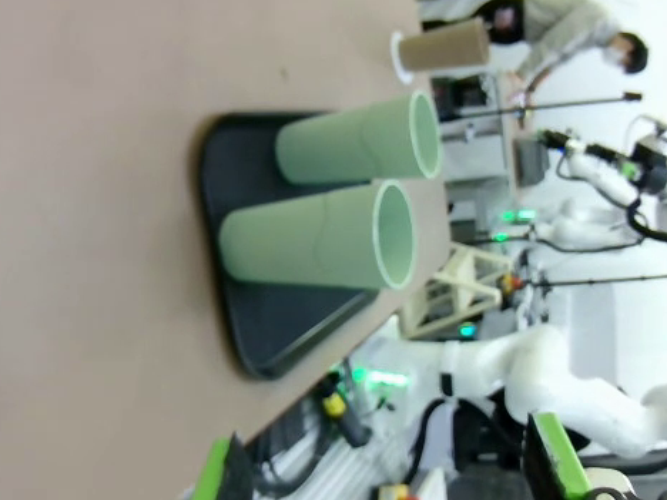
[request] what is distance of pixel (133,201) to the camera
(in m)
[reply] 0.376 meters
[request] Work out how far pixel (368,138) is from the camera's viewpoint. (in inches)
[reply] 18.9 inches
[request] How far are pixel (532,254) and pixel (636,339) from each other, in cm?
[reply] 70.3 centimeters
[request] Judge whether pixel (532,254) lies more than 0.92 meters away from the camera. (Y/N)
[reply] Y
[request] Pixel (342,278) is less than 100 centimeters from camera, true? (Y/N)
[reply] Y
